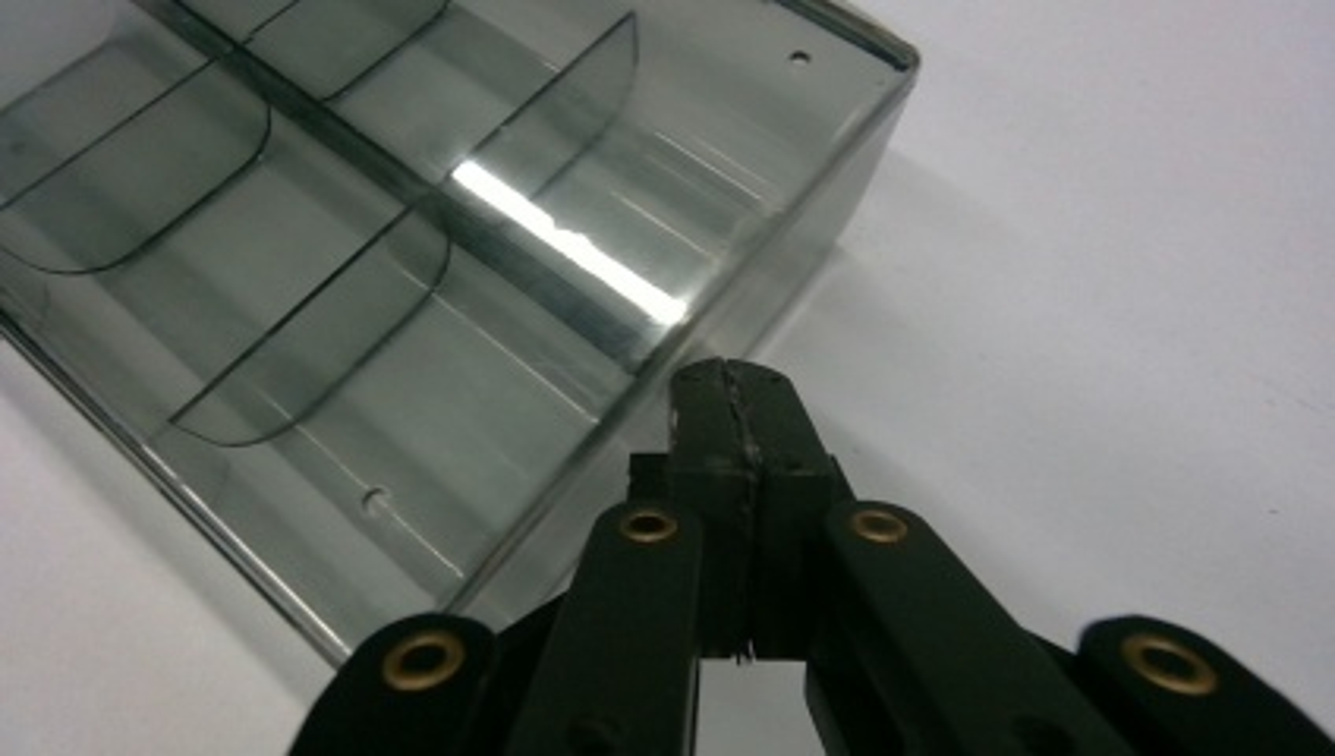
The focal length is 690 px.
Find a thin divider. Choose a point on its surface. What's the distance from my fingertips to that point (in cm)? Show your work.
Where the fingertips would meet: pixel (719, 429), depth ≈ 11.2 cm
Thin divider: pixel (275, 385), depth ≈ 14.6 cm
Forward = object depth - fingertip depth = 14.6 - 11.2 = 3.4 cm
Right of the fingertips ≈ -9.2 cm
Down from the fingertips ≈ -0.7 cm
Distance = √(forward² + right² + down²) = √(3.4² + (-9.2)² + (-0.7)²) = 9.8 cm
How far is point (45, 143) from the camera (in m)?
0.170
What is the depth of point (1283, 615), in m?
0.133
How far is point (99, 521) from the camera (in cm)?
13.6
